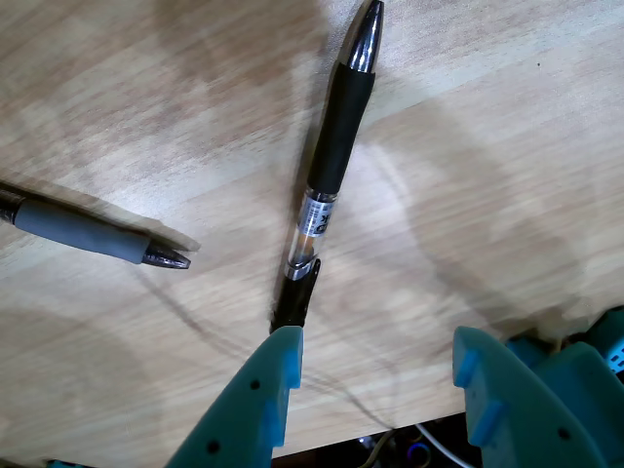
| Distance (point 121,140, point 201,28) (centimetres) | 4.1 |
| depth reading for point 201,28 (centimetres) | 9.0 |
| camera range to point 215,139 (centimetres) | 10.8 |
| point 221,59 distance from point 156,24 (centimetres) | 1.8 |
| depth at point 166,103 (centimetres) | 10.1 |
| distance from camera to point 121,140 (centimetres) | 10.7 |
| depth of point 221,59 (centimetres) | 9.4 |
